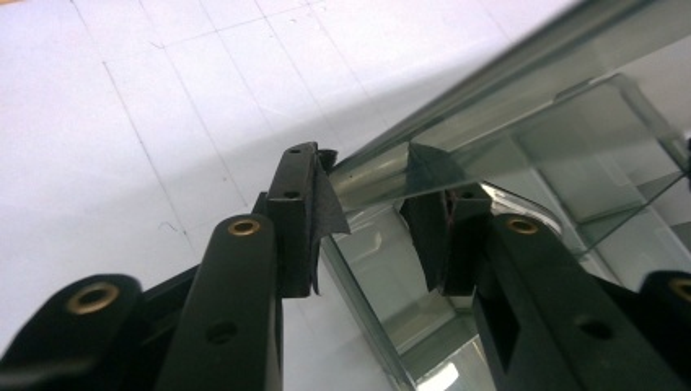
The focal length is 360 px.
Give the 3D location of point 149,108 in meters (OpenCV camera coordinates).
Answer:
(-0.101, -0.045, 0.180)

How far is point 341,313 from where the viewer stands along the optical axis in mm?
165

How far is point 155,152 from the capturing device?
0.173 meters

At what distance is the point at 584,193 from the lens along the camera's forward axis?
0.622 ft

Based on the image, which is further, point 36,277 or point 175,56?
point 175,56

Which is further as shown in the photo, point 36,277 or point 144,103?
point 144,103

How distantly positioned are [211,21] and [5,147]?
4.67 inches

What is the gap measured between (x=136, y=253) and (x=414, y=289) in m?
0.130

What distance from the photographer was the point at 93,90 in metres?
0.177

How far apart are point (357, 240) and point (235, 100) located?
0.100 m

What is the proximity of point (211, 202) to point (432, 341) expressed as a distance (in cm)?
12.5

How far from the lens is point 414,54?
226mm

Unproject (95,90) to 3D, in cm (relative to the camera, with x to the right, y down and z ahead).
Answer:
(-12.7, -5.3, 17.7)

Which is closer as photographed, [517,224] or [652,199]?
[517,224]

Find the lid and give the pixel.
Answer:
(506, 129)

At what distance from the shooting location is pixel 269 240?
2.93 inches

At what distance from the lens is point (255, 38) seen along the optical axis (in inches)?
8.12

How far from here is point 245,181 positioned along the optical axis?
6.98 inches
